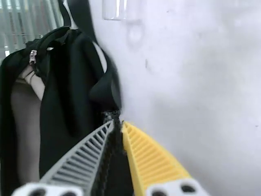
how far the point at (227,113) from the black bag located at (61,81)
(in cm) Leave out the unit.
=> 26.3
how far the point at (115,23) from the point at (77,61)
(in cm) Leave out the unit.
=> 10.3
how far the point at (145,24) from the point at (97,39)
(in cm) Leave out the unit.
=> 15.8
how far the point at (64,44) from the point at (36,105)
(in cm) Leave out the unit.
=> 12.7
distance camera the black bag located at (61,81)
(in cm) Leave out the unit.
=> 31.9
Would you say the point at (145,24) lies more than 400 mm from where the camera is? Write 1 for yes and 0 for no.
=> 0
